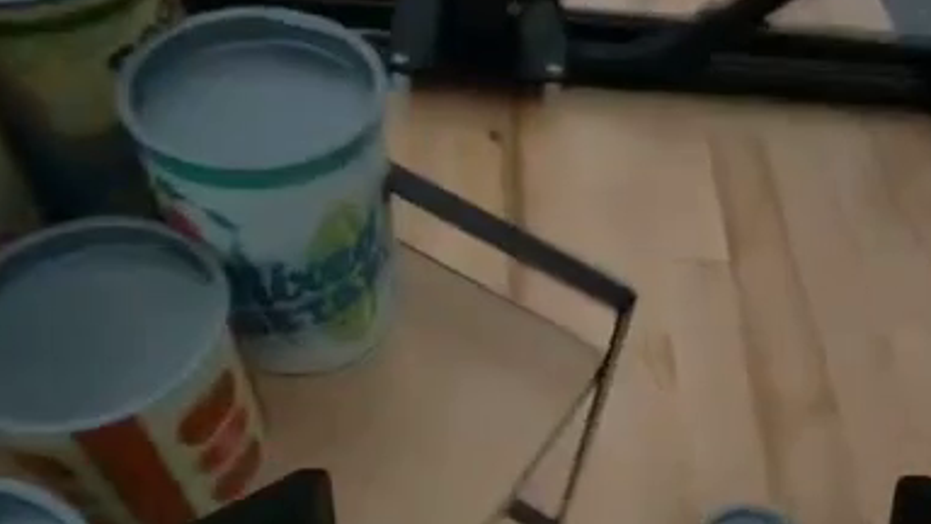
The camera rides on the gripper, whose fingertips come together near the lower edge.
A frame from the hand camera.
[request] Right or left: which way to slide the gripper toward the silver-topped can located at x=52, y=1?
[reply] left
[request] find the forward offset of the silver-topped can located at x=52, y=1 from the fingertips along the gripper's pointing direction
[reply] ~11.0 centimeters
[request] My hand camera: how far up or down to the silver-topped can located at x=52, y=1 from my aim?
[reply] 7.8 centimeters up
